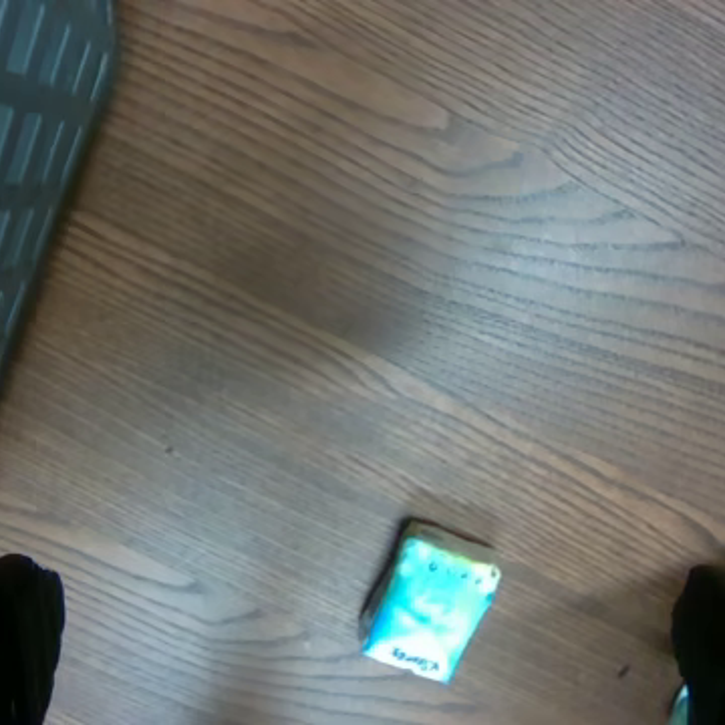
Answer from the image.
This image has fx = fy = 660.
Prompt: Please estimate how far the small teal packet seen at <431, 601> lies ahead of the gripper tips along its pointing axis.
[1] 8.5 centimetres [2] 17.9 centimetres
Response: 2

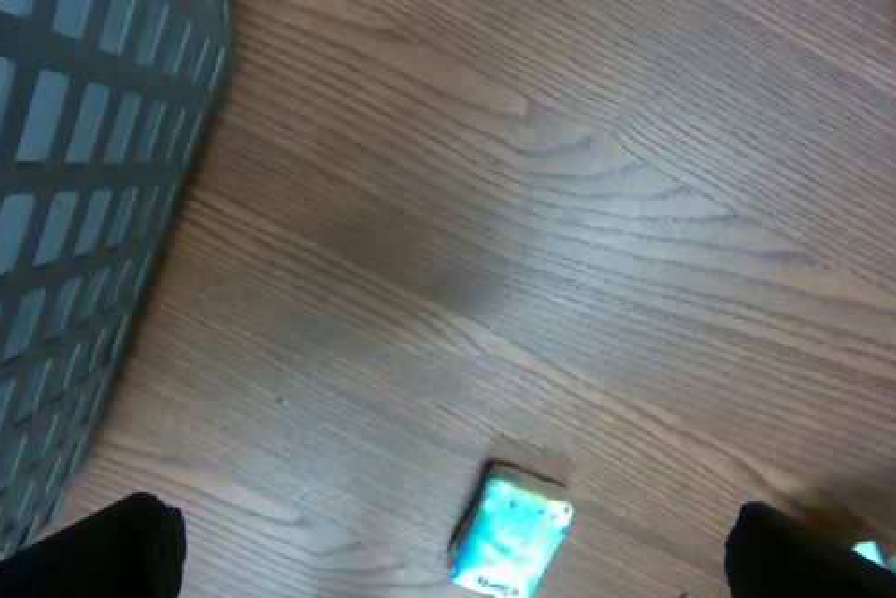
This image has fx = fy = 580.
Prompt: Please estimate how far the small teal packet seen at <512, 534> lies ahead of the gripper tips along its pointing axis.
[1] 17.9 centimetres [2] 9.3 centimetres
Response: 1

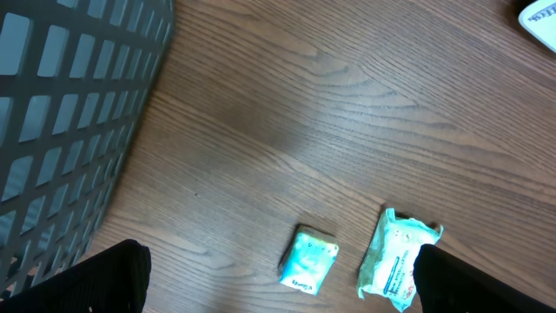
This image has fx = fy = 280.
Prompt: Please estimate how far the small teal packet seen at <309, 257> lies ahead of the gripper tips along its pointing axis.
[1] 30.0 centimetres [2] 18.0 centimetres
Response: 2

